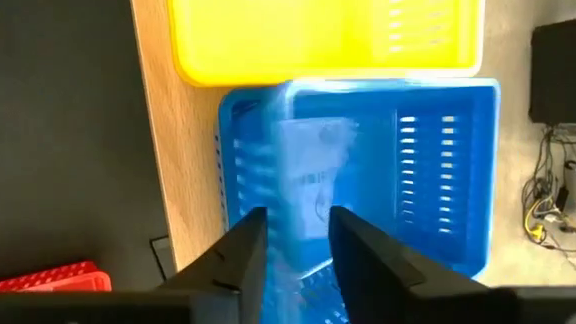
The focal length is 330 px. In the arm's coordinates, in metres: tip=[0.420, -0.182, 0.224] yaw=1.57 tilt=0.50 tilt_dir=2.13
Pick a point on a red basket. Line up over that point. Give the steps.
Red basket: pixel (80, 276)
Spot straight below the gripper: (305, 224)
Offset right in the image ≈ -0.088 m
Offset up in the image ≈ -0.076 m
Image right, in the arm's axes = (cos(yaw), sin(yaw)) = (cos(1.57), sin(1.57)) = (0.001, 1.000)
Image up, in the arm's axes = (-sin(yaw), cos(yaw)) = (-1.000, 0.001)
Move = offset right * image right + offset up * image up = -0.088 * (0.001, 1.000) + (-0.076) * (-1.000, 0.001) = (0.076, -0.088) m
New position = tip + move = (0.420, -0.182) + (0.076, -0.088) = (0.496, -0.270) m
Distance to move = sqrt(0.076^2 + (-0.088)^2) = 0.116 m
Lined up already (within 0.02 m)? 0.116 >= 0.02, so no
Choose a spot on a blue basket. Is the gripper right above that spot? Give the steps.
Blue basket: pixel (375, 146)
Spot straight below the gripper: (305, 224)
Offset right in the image ≈ 0.089 m
Offset up in the image ≈ 0.024 m
Image right, in the arm's axes = (cos(yaw), sin(yaw)) = (cos(1.57), sin(1.57)) = (0.001, 1.000)
Image up, in the arm's axes = (-sin(yaw), cos(yaw)) = (-1.000, 0.001)
Move = offset right * image right + offset up * image up = 0.089 * (0.001, 1.000) + 0.024 * (-1.000, 0.001) = (-0.024, 0.089) m
New position = tip + move = (0.420, -0.182) + (-0.024, 0.089) = (0.396, -0.093) m
Distance to move = sqrt((-0.024)^2 + 0.089^2) = 0.092 m
Lined up (within 0.02 m)? 0.092 >= 0.02, so no
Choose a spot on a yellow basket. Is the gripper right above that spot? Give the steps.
Yellow basket: pixel (258, 37)
Spot straight below the gripper: (305, 224)
Offset right in the image ≈ 0.012 m (measured parallel to the ground, though from here the point appears left of the landing spot)
Offset up in the image ≈ 0.081 m
Image right, in the arm's axes = (cos(yaw), sin(yaw)) = (cos(1.57), sin(1.57)) = (0.001, 1.000)
Image up, in the arm's axes = (-sin(yaw), cos(yaw)) = (-1.000, 0.001)
Move = offset right * image right + offset up * image up = 0.012 * (0.001, 1.000) + 0.081 * (-1.000, 0.001) = (-0.081, 0.012) m
New position = tip + move = (0.420, -0.182) + (-0.081, 0.012) = (0.339, -0.170) m
Distance to move = sqrt((-0.081)^2 + 0.012^2) = 0.082 m
Lined up (within 0.02 m)? 0.082 >= 0.02, so no
